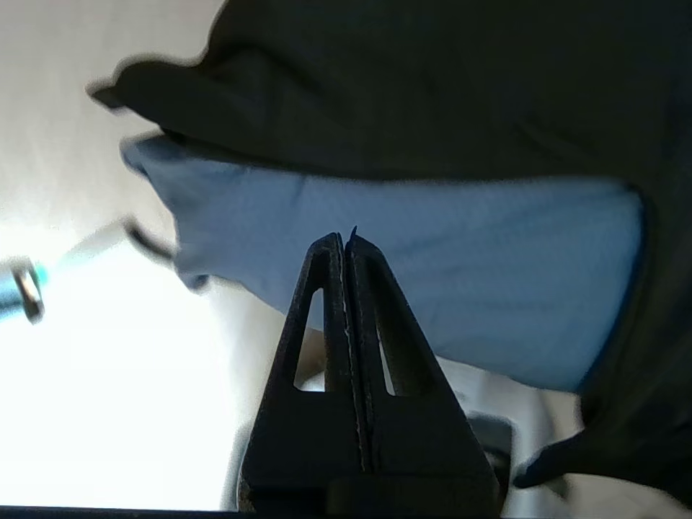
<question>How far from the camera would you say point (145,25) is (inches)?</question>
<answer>Approximately 35.1 in</answer>
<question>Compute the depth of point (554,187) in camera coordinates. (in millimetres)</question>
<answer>Approximately 361 mm</answer>
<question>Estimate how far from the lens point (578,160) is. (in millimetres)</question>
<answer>Approximately 355 mm</answer>
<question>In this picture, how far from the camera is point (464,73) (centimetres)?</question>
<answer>Approximately 33.0 cm</answer>
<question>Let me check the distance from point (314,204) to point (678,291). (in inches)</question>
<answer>Approximately 11.6 in</answer>
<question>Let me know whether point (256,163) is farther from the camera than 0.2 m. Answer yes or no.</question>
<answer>Yes</answer>
